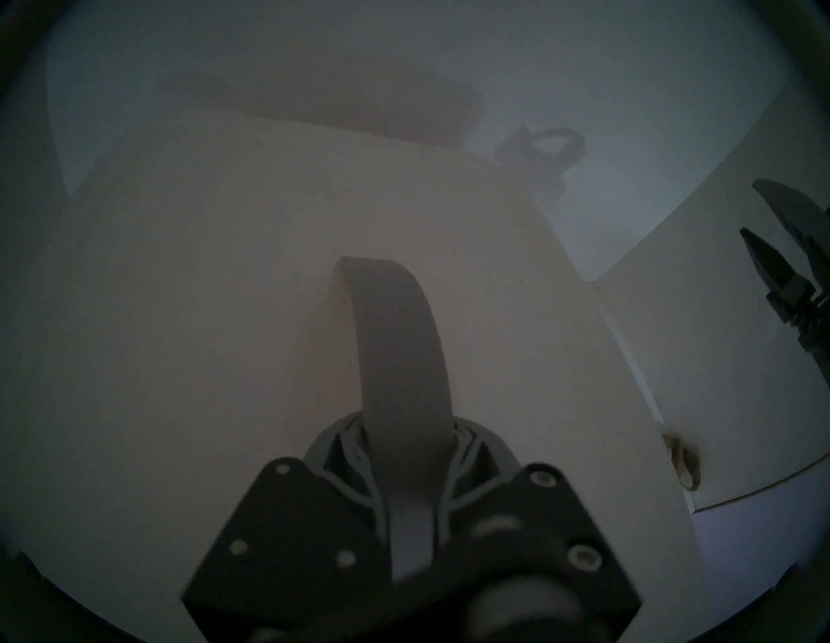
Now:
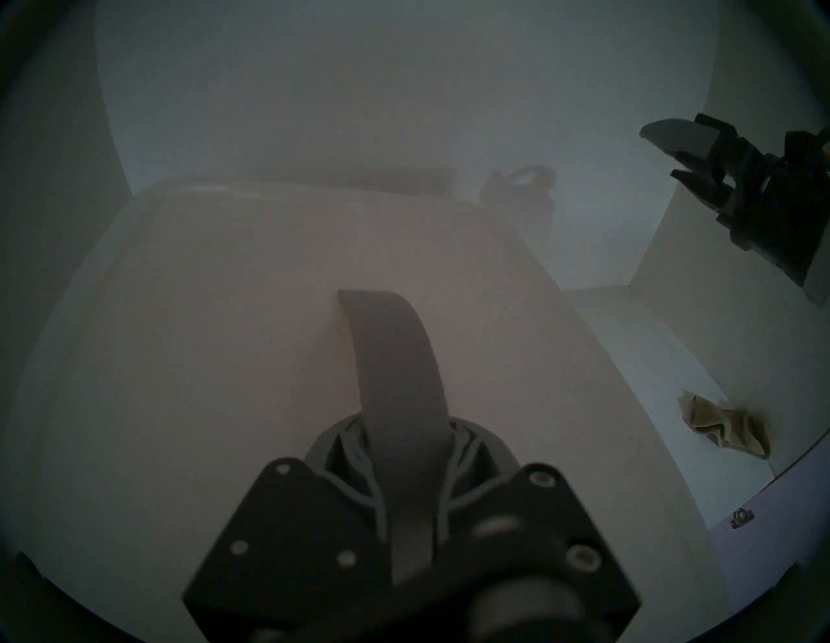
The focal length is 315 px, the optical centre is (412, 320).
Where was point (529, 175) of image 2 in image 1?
[560, 139]
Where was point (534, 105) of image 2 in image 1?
[601, 61]
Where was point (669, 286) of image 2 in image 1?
[636, 297]
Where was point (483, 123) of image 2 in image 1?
[540, 55]
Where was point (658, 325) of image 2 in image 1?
[614, 332]
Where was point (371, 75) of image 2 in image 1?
out of view
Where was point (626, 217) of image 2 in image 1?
[624, 217]
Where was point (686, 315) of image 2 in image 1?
[645, 330]
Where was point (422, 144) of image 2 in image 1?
[459, 49]
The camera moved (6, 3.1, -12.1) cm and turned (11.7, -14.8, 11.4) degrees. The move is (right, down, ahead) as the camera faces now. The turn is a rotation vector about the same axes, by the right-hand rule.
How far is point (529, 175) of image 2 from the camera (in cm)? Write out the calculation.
In image 1: (560, 139)
Lens distortion: too large to triangulate
Estimated depth ≈ 49.9 cm
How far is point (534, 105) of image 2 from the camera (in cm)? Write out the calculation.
In image 1: (601, 61)
Lens distortion: too large to triangulate
Estimated depth ≈ 42.2 cm
